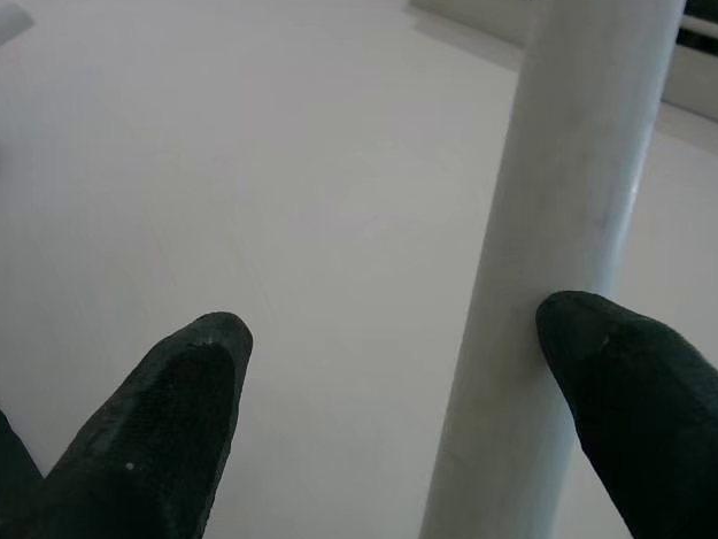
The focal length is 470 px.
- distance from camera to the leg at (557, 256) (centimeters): 9.6
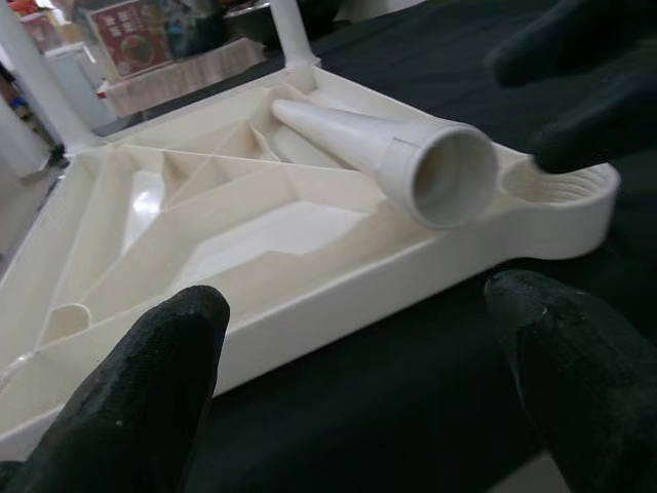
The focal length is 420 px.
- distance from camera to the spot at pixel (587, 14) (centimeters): 15.8
